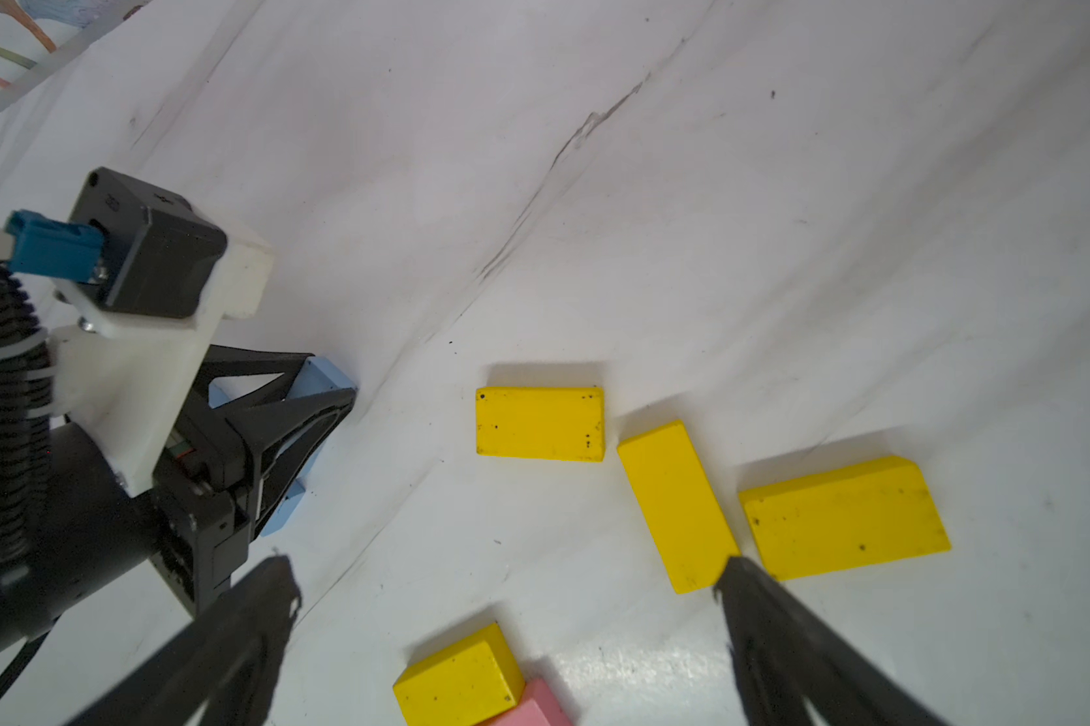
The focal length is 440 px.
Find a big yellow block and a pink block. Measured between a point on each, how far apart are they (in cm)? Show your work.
Big yellow block: pixel (467, 684), depth ~ 21.0 cm
Pink block: pixel (536, 722), depth ~ 19.8 cm
Gap in the image plane ~ 3.4 cm
Depth gap = 21.0 - 19.8 = 1.2 cm
Total distance = sqrt(gap in the image plane**2 + depth gap**2) = sqrt(3.4**2 + 1.2**2) = 3.6 cm
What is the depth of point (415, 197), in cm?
24.9
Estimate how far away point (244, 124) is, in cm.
29.2
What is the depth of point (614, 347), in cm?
21.1
